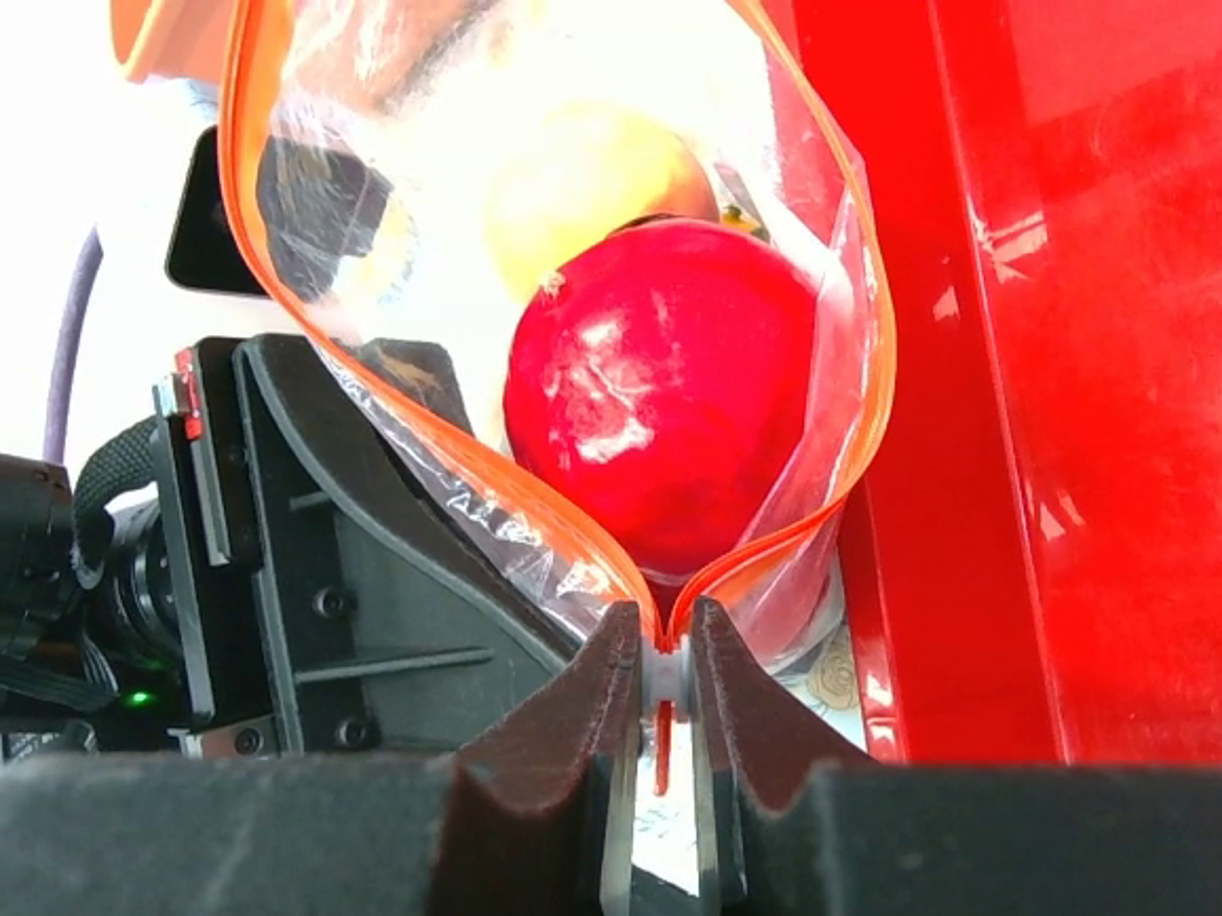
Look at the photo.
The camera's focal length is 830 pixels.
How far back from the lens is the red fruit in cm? roughly 15.5 cm
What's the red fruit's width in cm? roughly 6.0 cm
